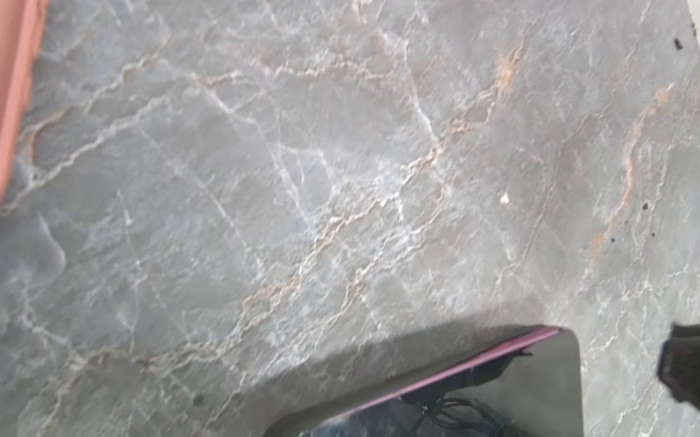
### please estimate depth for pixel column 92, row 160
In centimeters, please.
Depth: 12 centimeters.

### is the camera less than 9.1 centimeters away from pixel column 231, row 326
no

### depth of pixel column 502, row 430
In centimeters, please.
17 centimeters from the camera.

